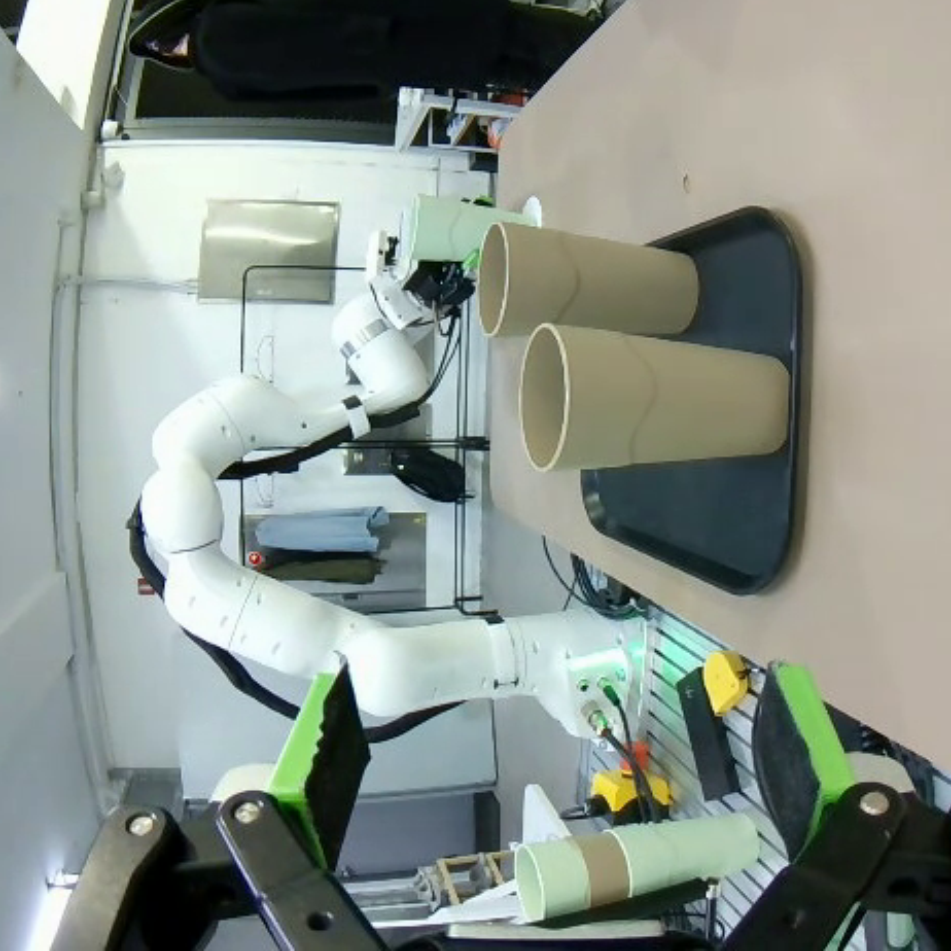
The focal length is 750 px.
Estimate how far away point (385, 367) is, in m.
1.096
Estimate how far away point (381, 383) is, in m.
1.106
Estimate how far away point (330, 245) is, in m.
3.937
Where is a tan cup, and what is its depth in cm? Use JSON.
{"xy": [608, 400], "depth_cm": 39.8}
